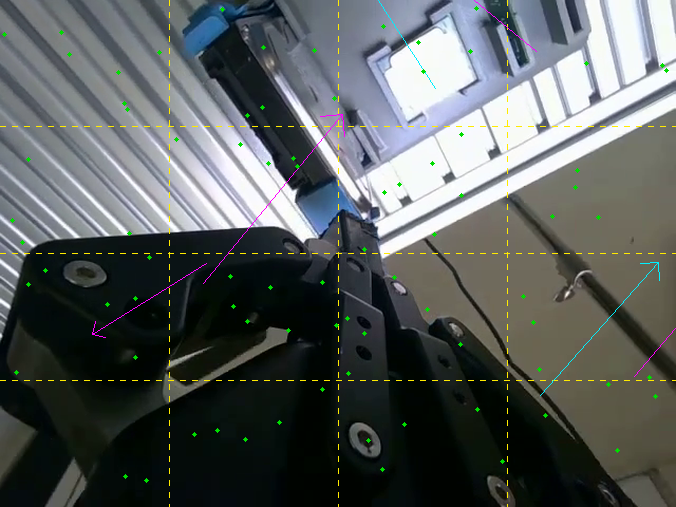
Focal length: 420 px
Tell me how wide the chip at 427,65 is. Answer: 5.2 cm
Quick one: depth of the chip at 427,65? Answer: 27.4 cm
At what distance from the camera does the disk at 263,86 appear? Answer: 15.5 cm
